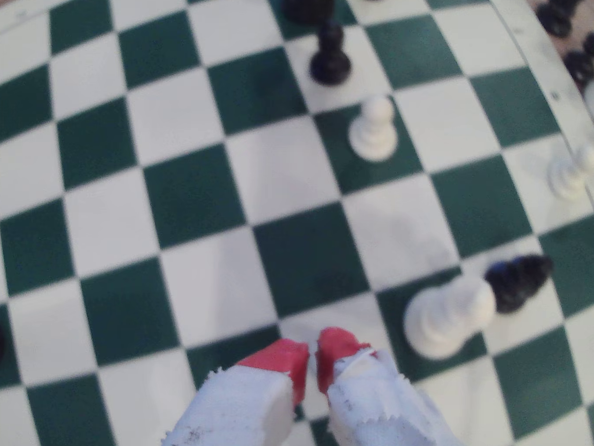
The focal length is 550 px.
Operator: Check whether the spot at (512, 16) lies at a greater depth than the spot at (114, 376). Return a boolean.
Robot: true
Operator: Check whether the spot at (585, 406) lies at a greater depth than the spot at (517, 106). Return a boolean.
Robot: false
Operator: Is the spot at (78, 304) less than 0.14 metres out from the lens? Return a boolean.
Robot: false
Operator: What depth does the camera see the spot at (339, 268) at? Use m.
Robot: 0.180 metres
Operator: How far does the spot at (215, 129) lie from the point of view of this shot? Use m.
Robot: 0.193 metres
